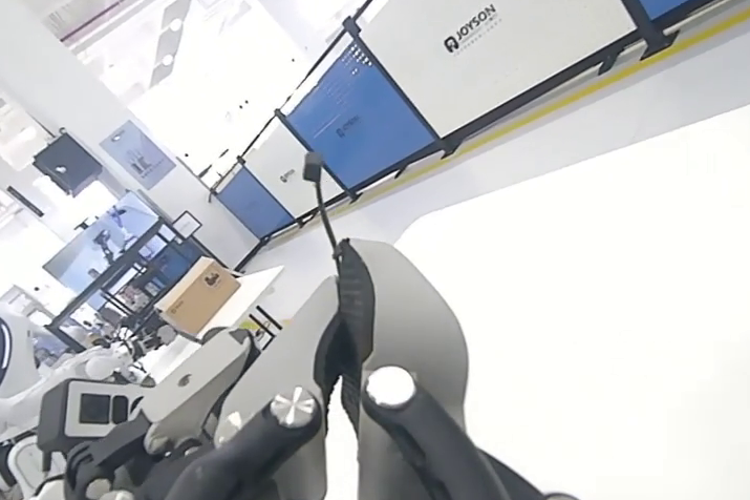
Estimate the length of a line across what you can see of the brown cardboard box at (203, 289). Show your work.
Real span ≈ 27.3 cm
Opposite edges: (172, 325), (223, 268)
Apparent span = sqrt((223 - 172)^2 + (325 - 268)^2) = 76 px
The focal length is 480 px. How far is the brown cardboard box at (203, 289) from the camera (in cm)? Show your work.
Depth = focal length * real span / apparent span = 480 * 27.3 / 76 = 172.4 cm
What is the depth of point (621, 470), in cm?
24.2
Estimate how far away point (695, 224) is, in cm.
32.7
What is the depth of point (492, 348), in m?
0.387
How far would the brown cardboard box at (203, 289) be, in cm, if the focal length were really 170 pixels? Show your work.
Depth = focal length * real span / apparent span = 170 * 27.3 / 76 = 61.1 cm
